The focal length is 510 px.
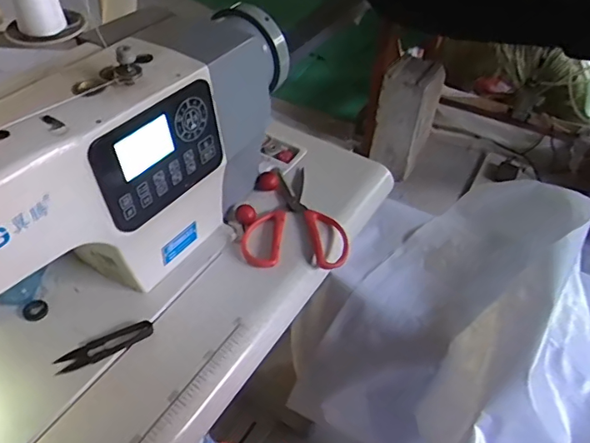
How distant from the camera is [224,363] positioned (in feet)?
1.759

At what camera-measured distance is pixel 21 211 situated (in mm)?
403

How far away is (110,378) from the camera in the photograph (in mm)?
507

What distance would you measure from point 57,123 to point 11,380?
268mm

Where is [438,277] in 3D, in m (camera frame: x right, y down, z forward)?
(0.249, 0.098, 0.892)

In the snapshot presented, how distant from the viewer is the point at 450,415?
2.325ft

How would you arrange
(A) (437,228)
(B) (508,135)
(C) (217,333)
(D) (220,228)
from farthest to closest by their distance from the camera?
(B) (508,135), (A) (437,228), (D) (220,228), (C) (217,333)

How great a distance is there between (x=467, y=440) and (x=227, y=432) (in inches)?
26.78

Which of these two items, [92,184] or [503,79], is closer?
[92,184]

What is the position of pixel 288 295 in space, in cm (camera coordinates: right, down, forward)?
(-0.7, 8.6, 59.9)

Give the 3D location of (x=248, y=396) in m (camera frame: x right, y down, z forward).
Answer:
(-0.111, 0.419, 1.229)

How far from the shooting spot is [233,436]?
3.953 ft

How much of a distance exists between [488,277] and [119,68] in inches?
26.94

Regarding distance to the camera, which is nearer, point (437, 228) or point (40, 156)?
point (40, 156)

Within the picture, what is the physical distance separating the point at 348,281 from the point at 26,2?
0.675 metres

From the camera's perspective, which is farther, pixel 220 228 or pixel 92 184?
pixel 220 228

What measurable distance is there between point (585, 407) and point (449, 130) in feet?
4.627

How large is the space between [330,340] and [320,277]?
0.348 metres

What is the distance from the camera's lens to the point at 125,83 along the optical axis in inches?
18.55

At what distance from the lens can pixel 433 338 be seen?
0.828 metres

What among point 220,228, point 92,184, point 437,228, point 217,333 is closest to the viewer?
point 92,184

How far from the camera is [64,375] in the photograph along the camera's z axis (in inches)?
20.15

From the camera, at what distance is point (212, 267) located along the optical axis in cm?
59.8
